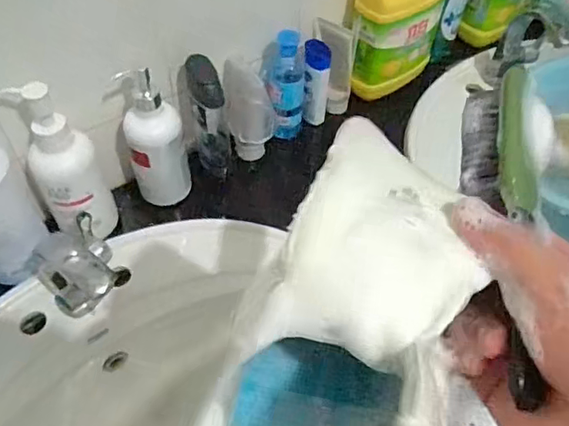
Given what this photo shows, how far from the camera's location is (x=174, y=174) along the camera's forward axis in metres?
0.674

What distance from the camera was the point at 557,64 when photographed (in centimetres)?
83.2

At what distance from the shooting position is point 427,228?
237 mm

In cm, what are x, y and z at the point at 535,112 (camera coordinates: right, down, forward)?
(12.6, -5.1, 27.3)

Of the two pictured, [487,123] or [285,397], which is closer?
[285,397]

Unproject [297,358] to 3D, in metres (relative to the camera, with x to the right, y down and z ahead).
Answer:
(0.006, 0.072, 0.271)

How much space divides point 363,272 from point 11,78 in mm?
488

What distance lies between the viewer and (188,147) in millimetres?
707

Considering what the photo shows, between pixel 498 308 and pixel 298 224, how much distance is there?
0.098 metres

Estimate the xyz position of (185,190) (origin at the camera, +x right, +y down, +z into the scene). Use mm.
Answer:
(-128, -29, 705)

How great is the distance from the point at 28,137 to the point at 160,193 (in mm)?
164

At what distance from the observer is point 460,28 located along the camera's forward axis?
889 millimetres

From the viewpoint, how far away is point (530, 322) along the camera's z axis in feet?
0.710

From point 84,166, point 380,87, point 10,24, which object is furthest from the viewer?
point 380,87

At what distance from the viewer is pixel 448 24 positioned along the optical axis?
33.48 inches

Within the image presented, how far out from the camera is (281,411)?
249 millimetres

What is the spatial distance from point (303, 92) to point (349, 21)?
0.126 m

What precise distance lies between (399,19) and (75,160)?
456mm

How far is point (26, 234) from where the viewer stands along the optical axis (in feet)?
1.968

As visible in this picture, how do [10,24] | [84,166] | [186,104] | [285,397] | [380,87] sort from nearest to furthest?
[285,397]
[10,24]
[84,166]
[186,104]
[380,87]

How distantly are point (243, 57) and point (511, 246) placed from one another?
545 mm

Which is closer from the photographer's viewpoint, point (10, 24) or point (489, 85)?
point (10, 24)

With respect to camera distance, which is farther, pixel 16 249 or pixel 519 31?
pixel 519 31
